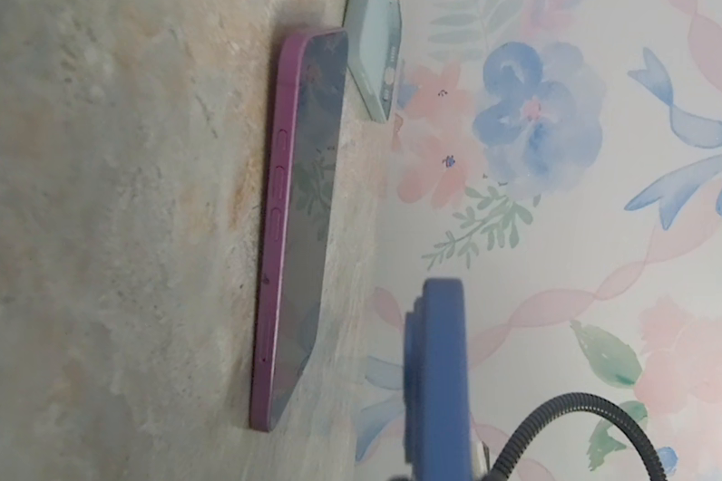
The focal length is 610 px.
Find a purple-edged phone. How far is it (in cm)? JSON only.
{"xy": [312, 59], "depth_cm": 21.5}
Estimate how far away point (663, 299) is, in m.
0.641
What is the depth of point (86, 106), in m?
0.109
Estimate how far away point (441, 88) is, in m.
0.637
